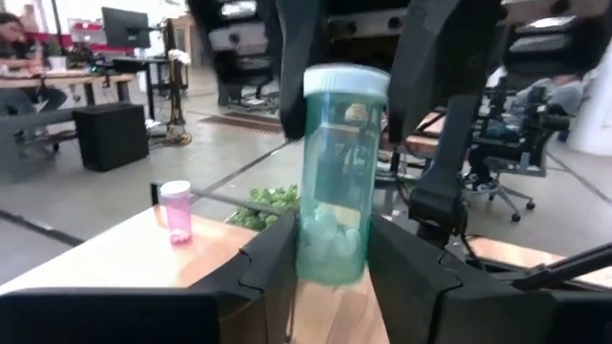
Operator: A tool is carried from the green medicine bottle at (x=345, y=87) straight over to the pink bottle at (x=175, y=190). Does it head right or left in the picture?
Robot: left
Operator: If I put my fingers on the left side of the green medicine bottle at (x=345, y=87), from the camera's view, are they between the green medicine bottle at (x=345, y=87) and the pink bottle at (x=175, y=190)?
Robot: yes
